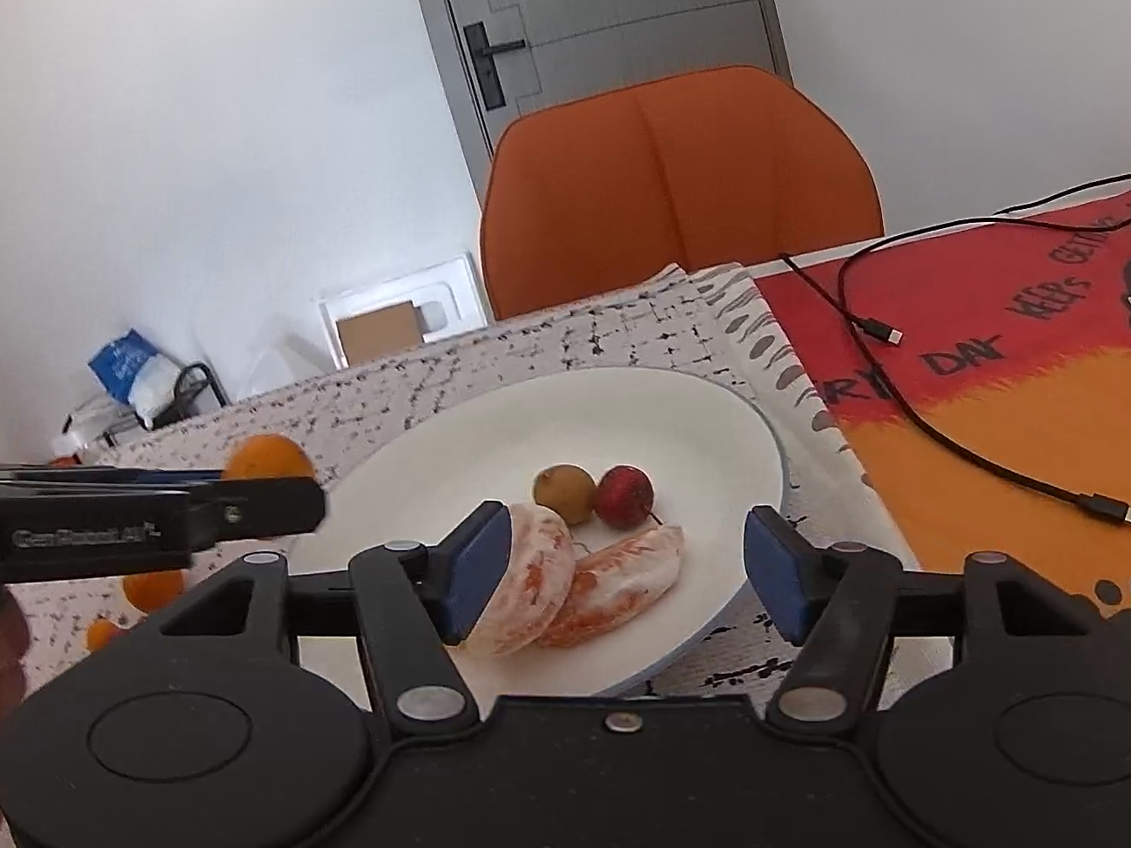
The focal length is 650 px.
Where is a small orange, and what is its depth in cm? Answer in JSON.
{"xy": [264, 455], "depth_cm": 19.2}
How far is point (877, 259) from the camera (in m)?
0.476
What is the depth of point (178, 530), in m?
0.129
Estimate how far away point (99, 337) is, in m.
1.672
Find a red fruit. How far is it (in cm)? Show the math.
Pixel: (627, 491)
Opposite edges: (595, 497), (654, 497)
Span in pixels = 654 − 595 = 59 px
True span ≈ 2.3 cm
Depth = focal length × true span / span in pixels = 650 × 2.3 / 59 = 25.3 cm
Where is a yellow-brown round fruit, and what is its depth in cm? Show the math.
Pixel: (563, 487)
Opposite edges: (540, 473), (593, 509)
Span in pixels = √((593 − 540)² + (509 − 473)²) = 64 px
True span ≈ 2.7 cm
Depth = focal length × true span / span in pixels = 650 × 2.7 / 64 = 27.4 cm
